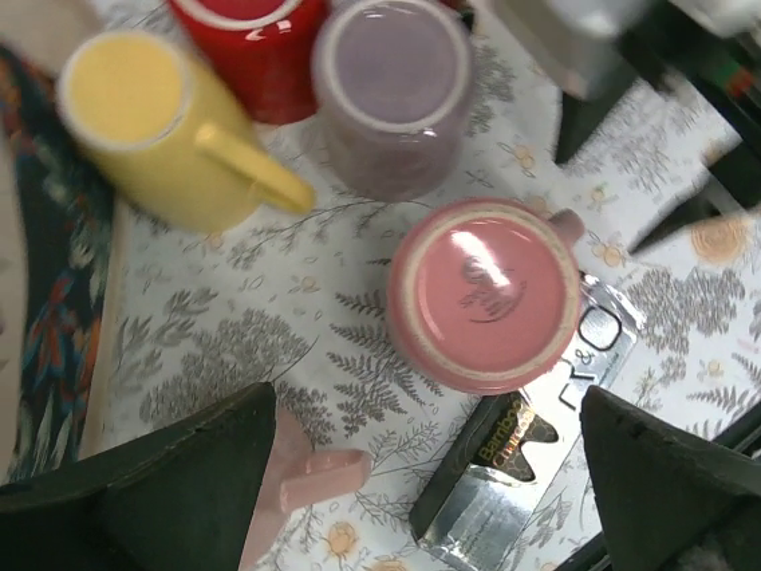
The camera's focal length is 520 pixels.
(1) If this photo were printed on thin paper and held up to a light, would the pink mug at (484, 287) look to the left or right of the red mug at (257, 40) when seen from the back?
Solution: left
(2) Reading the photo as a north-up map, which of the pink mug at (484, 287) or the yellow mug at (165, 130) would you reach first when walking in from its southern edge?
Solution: the pink mug
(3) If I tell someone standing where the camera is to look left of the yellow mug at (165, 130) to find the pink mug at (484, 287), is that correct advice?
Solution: no
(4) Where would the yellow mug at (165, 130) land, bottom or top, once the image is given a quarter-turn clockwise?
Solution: top
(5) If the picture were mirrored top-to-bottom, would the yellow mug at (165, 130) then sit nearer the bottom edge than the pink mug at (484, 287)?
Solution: yes
